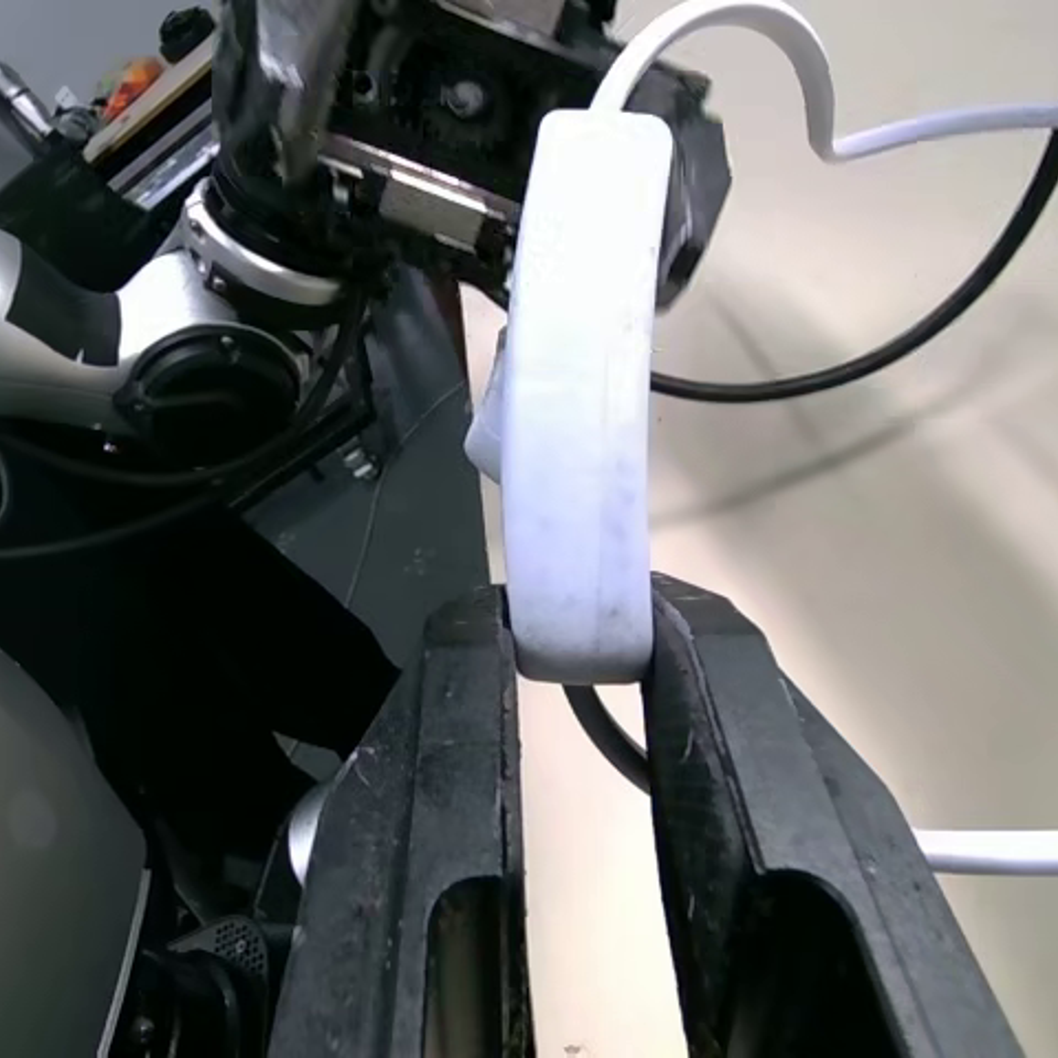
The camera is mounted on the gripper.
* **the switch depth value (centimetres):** 8
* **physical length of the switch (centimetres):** 6
